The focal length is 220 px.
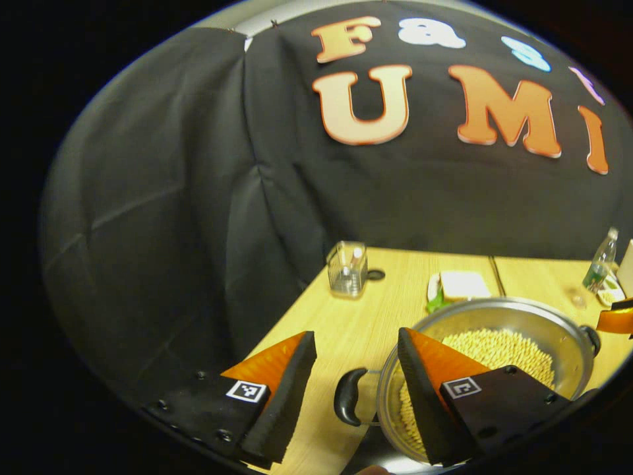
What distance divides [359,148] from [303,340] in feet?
1.99

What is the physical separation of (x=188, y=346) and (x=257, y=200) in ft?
2.21

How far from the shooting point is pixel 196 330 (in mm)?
579

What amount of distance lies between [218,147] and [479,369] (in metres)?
0.84

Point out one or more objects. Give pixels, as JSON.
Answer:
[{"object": "pot", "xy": [560, 326]}]

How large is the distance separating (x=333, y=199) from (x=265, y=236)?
0.32m

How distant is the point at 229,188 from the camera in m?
0.69

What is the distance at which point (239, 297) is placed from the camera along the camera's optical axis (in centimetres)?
72.8

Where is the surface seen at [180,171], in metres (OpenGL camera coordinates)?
(-0.432, 0.229, -0.528)

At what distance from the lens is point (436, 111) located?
15.62 inches

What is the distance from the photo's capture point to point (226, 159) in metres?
0.67

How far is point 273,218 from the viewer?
84.5 centimetres

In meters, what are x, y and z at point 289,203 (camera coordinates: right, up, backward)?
(-0.104, 0.147, -0.795)

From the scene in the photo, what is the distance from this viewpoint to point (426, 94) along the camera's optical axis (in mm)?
384

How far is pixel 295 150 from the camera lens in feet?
2.28

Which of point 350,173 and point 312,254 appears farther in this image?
point 312,254

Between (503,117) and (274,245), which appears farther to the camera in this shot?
(274,245)

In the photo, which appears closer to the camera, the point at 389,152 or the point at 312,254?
the point at 389,152
